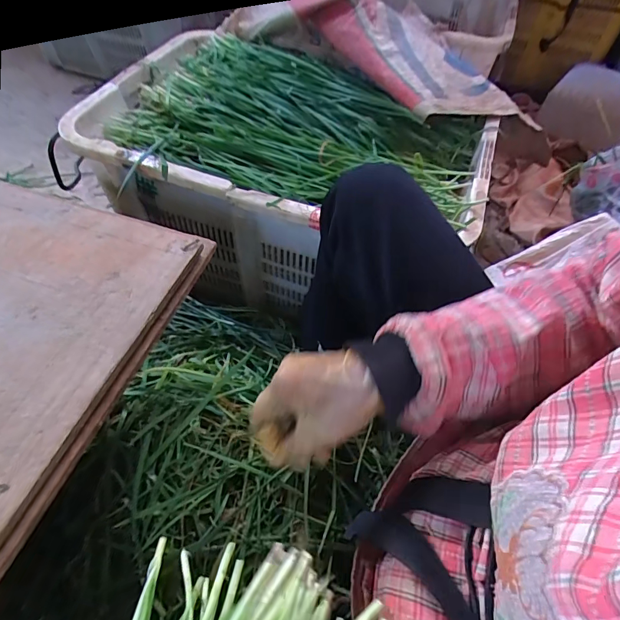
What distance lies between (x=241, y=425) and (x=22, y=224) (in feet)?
1.149

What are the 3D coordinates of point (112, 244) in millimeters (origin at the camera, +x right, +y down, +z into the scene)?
(-224, -75, 476)

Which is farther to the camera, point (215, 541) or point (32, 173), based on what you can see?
point (32, 173)

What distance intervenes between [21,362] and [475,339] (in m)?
0.395

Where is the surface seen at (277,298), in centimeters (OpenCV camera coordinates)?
(-6.1, -2.2, 79.8)

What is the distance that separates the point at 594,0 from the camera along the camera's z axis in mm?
1157

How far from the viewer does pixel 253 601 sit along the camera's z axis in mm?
250

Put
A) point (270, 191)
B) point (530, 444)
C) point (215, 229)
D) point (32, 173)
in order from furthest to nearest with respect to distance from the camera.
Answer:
point (32, 173), point (215, 229), point (270, 191), point (530, 444)

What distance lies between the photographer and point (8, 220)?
0.484 m

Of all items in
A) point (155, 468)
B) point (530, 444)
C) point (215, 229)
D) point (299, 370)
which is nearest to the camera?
point (530, 444)

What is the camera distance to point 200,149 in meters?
0.641

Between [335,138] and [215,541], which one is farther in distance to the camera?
[335,138]

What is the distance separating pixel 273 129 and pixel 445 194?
292mm

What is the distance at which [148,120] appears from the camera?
27.07 inches

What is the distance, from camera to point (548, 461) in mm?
242

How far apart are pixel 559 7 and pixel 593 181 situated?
0.834 metres

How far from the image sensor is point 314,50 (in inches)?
32.12

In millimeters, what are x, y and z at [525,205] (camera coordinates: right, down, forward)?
(577, -280, 1125)

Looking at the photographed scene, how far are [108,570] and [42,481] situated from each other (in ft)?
0.877

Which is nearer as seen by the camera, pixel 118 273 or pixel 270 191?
pixel 118 273

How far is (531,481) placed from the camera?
236mm

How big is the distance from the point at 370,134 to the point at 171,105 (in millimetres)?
338

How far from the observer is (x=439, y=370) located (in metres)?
0.290
